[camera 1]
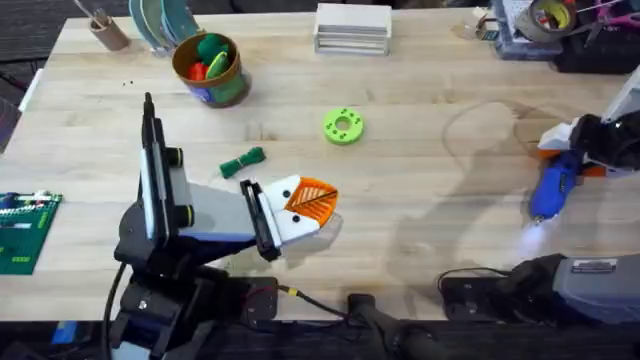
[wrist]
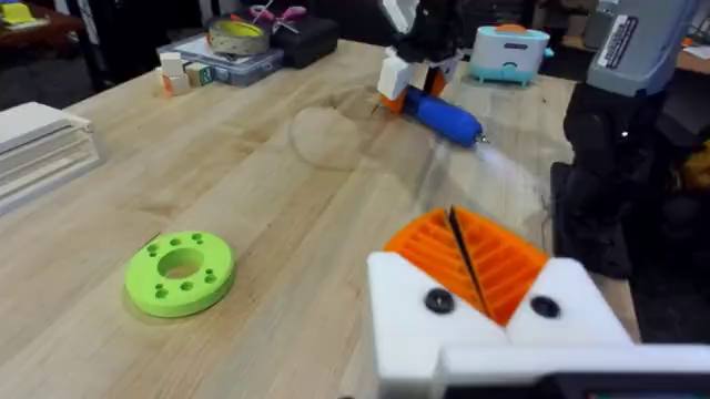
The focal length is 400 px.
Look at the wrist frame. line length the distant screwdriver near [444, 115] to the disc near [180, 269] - 40.7 centimeters.
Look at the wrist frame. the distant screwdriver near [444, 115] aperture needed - 4.4 centimeters.
